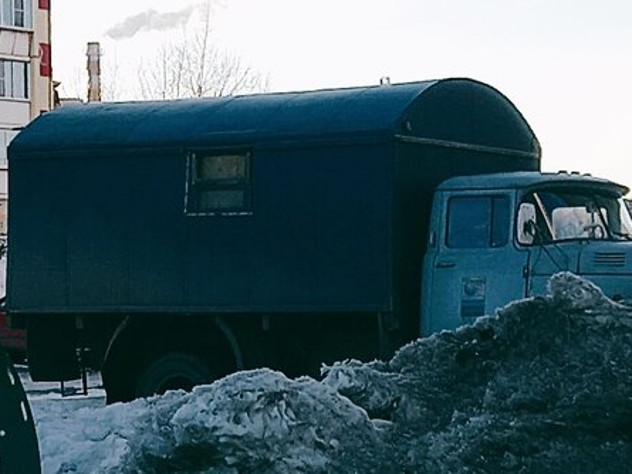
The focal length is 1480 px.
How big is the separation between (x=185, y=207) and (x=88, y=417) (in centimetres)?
240

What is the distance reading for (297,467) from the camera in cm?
949

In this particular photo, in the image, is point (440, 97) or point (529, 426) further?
point (440, 97)

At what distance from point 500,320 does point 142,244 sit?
5.54 m

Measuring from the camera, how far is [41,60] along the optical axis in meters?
59.2

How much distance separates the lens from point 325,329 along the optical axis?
14837 millimetres

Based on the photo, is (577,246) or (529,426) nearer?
(529,426)

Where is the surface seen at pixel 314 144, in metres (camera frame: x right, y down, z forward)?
(-0.02, -0.93, 14.91)

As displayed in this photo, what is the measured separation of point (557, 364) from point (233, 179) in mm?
5668

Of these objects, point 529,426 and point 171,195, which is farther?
point 171,195

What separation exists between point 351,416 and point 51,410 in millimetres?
8090

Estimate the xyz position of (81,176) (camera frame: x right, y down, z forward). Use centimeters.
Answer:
(-255, -66, 1606)

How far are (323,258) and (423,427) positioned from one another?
4.57 meters

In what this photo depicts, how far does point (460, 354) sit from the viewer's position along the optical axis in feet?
36.4

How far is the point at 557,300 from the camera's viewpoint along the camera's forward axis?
36.1ft

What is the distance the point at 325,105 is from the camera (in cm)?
1524

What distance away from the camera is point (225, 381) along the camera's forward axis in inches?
409

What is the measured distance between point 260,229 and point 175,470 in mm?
5684

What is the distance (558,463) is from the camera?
968cm

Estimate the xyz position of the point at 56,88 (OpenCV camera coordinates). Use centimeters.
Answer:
(-1128, -645, 6404)

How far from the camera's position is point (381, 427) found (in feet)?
33.4
